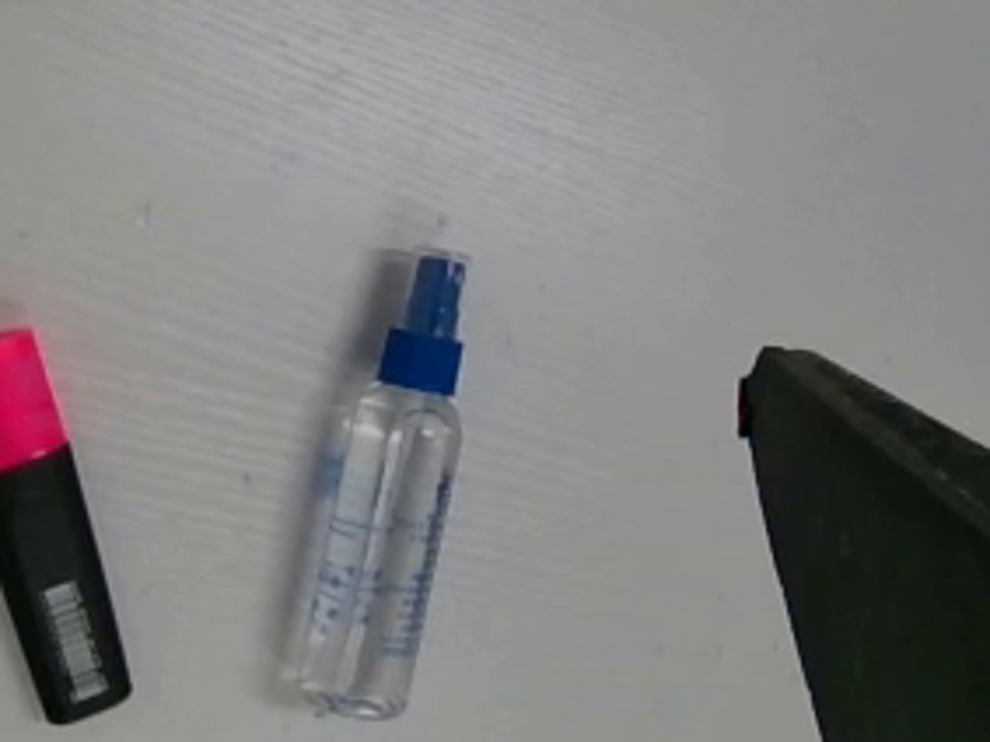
<question>How wide must the gripper open to fit around the bottle at column 386, row 477, in inches? Reply in plain English.</question>
<answer>Looks like 1.5 inches.</answer>
<question>Estimate the distance between the camera and the marker. (in inches) Reply in plain English.</question>
<answer>The camera is 13.9 inches from the marker.</answer>
<question>Sanity check: how long is the bottle at column 386, row 477 really, in inches? Reply in plain English.</question>
<answer>I make the bottle at column 386, row 477 about 5.2 inches.</answer>
